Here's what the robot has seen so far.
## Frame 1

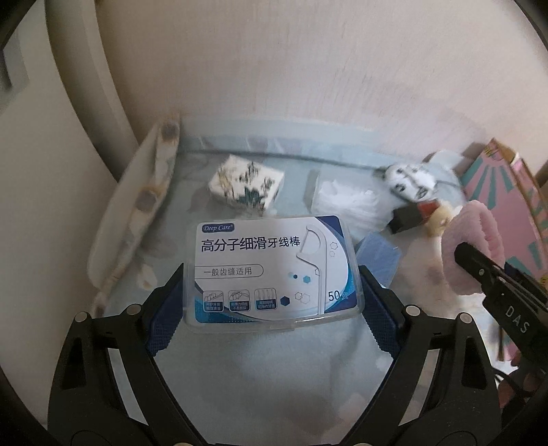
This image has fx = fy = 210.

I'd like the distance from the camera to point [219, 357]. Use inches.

6.2 inches

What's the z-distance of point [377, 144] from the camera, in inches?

10.1 inches

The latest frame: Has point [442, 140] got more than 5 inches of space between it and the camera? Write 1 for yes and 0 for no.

1

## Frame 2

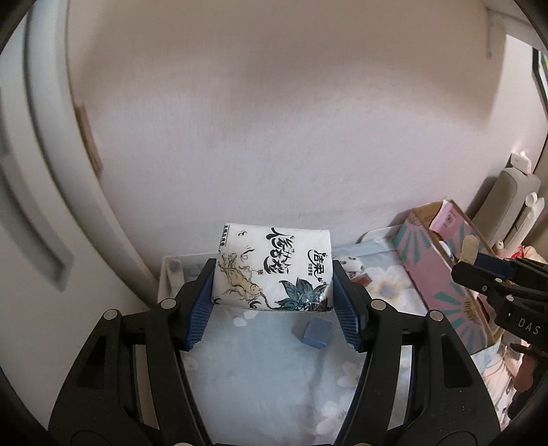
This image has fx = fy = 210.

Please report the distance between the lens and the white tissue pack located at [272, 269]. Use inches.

4.0 inches

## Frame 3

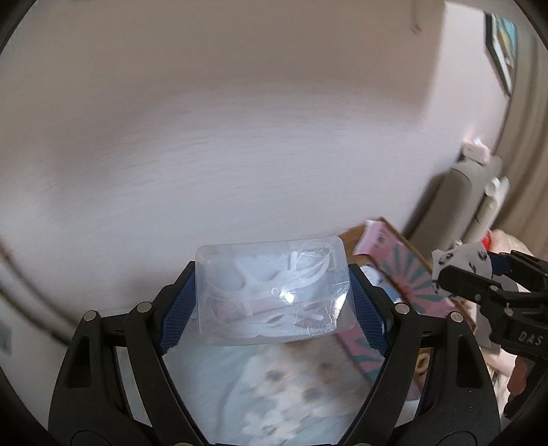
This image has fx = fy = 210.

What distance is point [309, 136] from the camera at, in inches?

9.3 inches

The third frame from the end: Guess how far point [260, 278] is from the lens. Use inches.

3.5 inches

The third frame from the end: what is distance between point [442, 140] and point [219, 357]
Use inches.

15.2 inches

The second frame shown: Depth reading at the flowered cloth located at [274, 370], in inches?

10.3 inches

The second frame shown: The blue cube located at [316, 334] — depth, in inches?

11.6 inches

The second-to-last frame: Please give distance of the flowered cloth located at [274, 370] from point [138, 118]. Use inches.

15.4 inches

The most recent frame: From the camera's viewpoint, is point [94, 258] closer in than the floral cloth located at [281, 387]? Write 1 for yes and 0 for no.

1

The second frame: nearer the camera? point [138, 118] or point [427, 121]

point [138, 118]

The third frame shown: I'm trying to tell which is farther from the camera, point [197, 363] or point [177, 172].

point [197, 363]

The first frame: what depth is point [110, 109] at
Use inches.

7.2 inches

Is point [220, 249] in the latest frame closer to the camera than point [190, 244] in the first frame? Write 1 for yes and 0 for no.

0

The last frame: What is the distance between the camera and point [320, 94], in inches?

8.1 inches

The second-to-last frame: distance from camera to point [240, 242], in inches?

4.3 inches

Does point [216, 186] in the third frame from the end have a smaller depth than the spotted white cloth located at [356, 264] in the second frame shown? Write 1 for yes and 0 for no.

1

